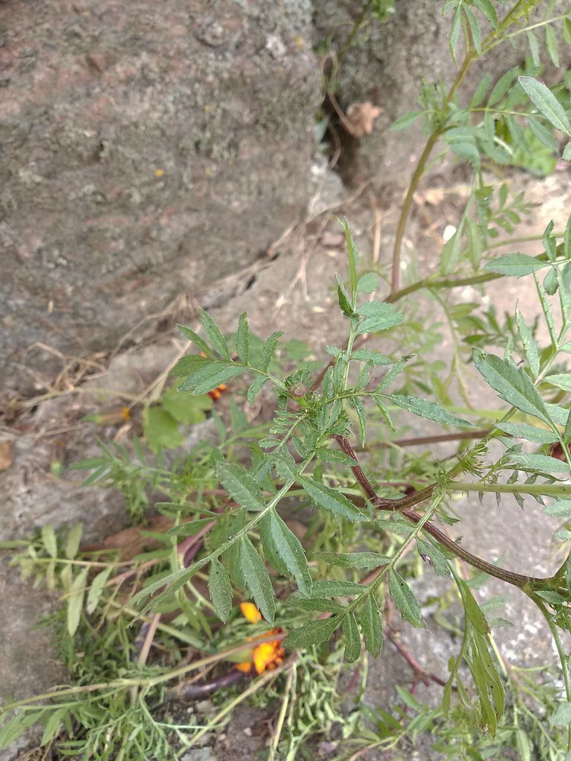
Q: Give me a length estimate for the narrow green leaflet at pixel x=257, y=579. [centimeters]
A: ~2.8 cm
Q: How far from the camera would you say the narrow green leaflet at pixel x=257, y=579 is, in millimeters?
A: ~205 mm
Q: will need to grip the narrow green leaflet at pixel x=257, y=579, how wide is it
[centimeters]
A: ~0.7 cm
